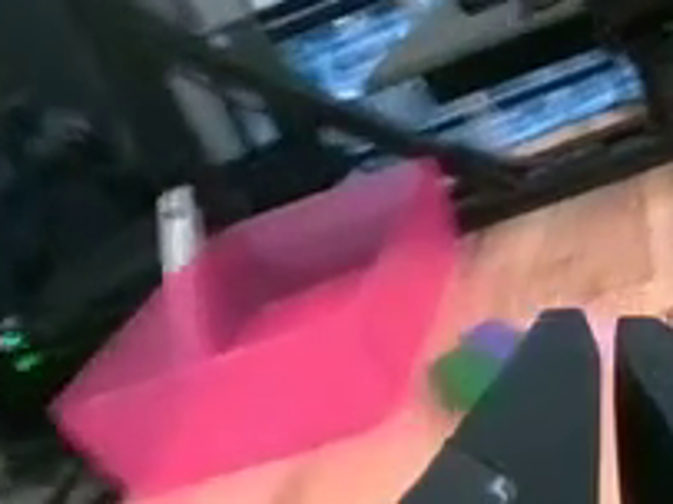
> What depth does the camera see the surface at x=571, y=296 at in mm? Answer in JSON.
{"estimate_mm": 609}
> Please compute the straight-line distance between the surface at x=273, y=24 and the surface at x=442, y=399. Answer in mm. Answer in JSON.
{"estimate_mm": 3112}
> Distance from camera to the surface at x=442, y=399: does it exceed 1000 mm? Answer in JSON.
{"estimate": false}
